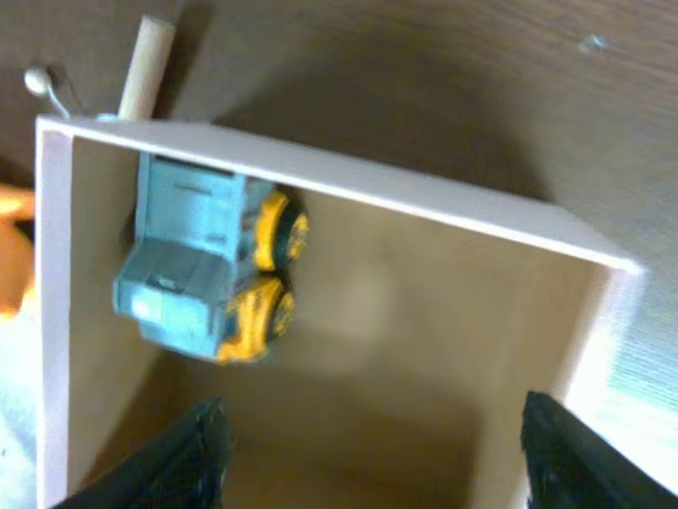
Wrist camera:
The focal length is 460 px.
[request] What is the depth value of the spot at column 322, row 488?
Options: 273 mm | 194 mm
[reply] 273 mm
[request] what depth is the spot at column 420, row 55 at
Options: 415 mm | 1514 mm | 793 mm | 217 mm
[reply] 217 mm
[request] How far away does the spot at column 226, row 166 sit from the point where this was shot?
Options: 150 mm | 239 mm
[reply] 150 mm
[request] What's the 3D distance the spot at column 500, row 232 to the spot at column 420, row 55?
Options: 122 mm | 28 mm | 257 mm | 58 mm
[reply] 122 mm
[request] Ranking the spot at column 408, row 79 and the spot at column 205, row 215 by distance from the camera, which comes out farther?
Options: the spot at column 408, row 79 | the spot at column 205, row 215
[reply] the spot at column 408, row 79
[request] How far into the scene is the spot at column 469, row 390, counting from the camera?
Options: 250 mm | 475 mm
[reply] 250 mm
